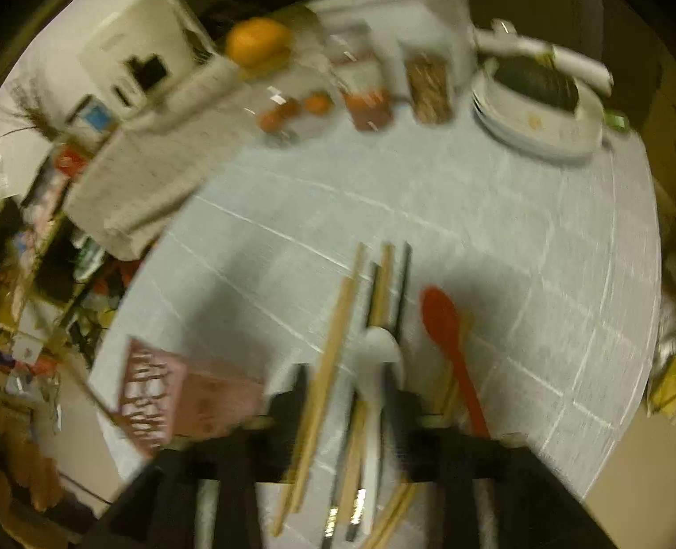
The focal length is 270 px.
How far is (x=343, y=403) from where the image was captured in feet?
0.632

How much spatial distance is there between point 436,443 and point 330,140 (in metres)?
0.360

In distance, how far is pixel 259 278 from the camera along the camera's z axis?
0.270m

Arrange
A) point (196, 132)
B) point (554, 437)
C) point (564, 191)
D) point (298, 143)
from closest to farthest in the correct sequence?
point (554, 437) → point (564, 191) → point (298, 143) → point (196, 132)

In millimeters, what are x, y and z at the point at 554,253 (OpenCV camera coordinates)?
(190, -24, 186)

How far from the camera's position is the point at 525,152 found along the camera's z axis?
23.4 centimetres

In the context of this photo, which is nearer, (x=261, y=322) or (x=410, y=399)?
(x=410, y=399)

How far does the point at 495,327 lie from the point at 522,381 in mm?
48

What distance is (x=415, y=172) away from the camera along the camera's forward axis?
269 mm

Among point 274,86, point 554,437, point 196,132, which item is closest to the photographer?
point 554,437

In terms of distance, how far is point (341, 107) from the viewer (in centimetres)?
36.6

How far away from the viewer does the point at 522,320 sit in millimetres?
175

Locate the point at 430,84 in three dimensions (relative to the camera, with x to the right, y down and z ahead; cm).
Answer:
(10.3, -22.4, 24.7)

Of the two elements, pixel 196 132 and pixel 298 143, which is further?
pixel 196 132

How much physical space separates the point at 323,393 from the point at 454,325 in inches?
4.45

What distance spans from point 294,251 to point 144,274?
282mm

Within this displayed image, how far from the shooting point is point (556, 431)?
0.418ft

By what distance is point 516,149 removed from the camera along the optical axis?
24.4cm

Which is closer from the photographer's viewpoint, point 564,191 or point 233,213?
point 564,191

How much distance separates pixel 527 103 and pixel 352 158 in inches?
8.30

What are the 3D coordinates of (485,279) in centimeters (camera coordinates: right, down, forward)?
(12.0, 0.2, 19.9)

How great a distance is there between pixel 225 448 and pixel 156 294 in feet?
1.127

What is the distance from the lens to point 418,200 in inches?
9.93
